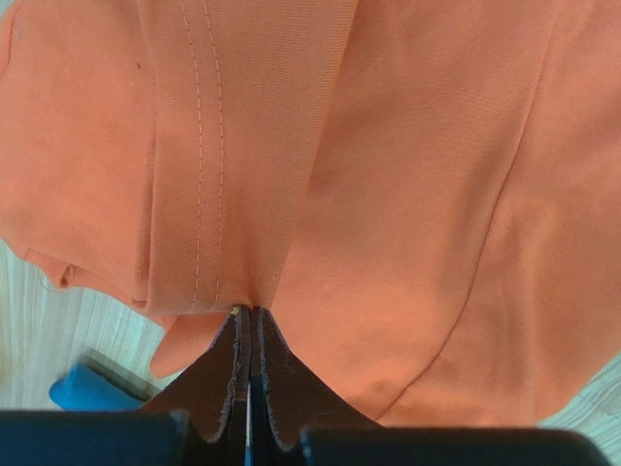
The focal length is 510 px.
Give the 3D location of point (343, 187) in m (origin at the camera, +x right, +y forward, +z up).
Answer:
(0.011, 0.176, 0.015)

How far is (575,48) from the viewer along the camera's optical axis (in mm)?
139

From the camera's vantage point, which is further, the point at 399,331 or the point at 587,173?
the point at 399,331

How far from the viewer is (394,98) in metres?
0.157

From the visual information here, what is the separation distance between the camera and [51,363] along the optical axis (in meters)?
0.280

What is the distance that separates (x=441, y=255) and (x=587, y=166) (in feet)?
0.164

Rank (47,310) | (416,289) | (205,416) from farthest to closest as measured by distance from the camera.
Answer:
1. (47,310)
2. (416,289)
3. (205,416)

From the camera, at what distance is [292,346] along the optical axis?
212mm

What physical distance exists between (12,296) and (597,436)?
285 mm

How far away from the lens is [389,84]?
0.156 metres

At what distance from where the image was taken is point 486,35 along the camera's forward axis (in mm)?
142

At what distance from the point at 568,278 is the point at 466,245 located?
0.107ft

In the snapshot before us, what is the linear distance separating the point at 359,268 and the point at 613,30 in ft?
0.330

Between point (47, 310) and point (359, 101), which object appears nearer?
point (359, 101)

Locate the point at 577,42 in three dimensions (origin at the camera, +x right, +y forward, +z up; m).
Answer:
(0.067, 0.138, 0.048)

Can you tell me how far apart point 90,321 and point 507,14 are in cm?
22.7

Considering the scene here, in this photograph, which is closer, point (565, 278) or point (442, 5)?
point (442, 5)

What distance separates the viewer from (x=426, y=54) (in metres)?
0.149

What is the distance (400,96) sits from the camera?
6.16 inches

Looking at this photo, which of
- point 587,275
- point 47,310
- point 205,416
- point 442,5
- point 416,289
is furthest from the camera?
point 47,310

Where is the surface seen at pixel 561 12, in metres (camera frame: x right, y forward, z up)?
(0.061, 0.134, 0.054)

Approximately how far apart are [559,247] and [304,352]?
4.07 inches

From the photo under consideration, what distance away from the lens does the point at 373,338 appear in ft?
0.661
